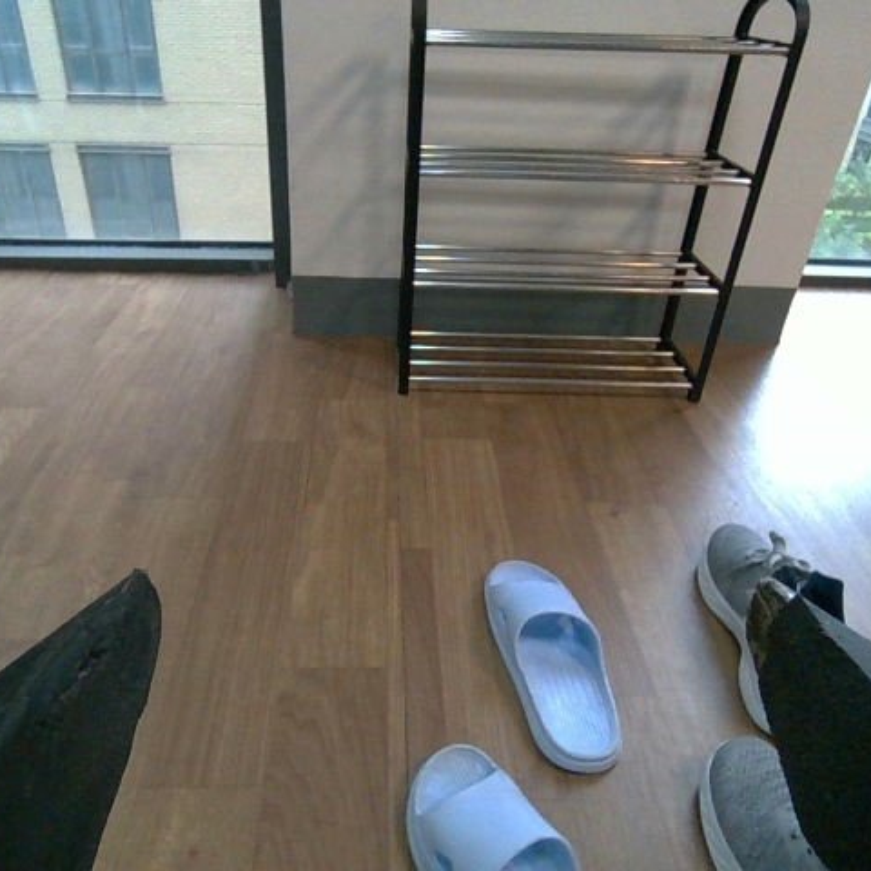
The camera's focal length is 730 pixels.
1. Is the white slipper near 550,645 too wide to fit between gripper fingers that open to 20 cm? (Y/N)
N
2. Toward the rack near 438,362: does the white slipper go closer to the camera or farther from the camera?
farther
3. Which direction in the image, down or up, should the white slipper be moved toward the rack near 438,362?
up
